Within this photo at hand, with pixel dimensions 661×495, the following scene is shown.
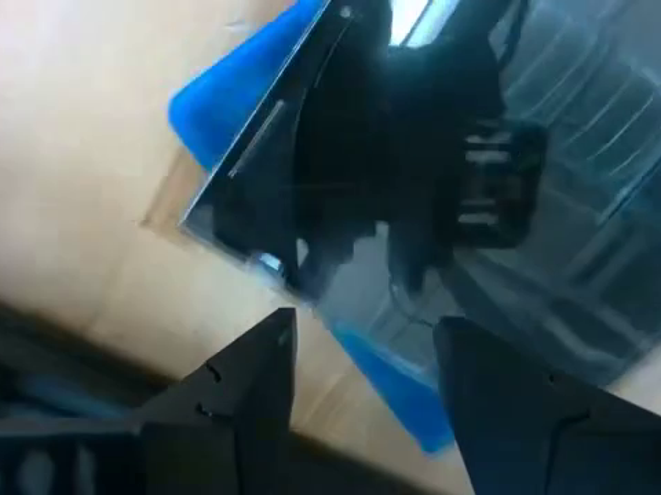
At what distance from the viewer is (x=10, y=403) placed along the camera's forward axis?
0.447 feet

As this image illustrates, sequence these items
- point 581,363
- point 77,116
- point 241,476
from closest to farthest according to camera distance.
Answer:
point 241,476
point 77,116
point 581,363

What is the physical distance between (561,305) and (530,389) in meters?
0.099

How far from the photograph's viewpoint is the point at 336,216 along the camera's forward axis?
0.134m

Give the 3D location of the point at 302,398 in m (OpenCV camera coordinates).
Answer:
(-0.011, 0.057, 0.167)

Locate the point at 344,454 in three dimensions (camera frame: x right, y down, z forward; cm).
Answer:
(0.6, 8.4, 18.0)

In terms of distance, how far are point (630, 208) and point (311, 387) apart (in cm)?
12.3

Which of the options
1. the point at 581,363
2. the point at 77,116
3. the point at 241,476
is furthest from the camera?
the point at 581,363

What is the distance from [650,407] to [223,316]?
18.2 centimetres

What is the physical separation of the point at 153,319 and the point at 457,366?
10.3 cm

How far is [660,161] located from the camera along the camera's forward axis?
0.134 m

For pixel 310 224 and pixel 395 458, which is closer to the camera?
pixel 310 224

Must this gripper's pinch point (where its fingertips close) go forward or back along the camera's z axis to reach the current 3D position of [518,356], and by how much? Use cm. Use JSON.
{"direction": "back", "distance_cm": 3.1}

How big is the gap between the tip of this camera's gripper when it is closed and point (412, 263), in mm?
39

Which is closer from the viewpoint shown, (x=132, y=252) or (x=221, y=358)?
(x=221, y=358)

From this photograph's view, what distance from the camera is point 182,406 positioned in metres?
0.060

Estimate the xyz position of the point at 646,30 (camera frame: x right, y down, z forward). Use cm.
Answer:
(8.4, -5.8, 11.9)

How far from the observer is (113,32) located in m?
0.113

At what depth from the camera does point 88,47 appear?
114 millimetres

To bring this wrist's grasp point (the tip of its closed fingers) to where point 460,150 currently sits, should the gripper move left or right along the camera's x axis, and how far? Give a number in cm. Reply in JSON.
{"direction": "right", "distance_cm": 2.8}

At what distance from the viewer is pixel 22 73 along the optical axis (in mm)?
115

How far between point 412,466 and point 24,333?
155 mm

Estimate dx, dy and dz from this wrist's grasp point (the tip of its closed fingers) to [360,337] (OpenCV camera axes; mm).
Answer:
(1, 11, 45)

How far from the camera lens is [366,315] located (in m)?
0.149

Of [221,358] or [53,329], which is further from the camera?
[53,329]

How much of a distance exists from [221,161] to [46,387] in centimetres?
8.8

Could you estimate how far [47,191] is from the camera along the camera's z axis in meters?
0.128
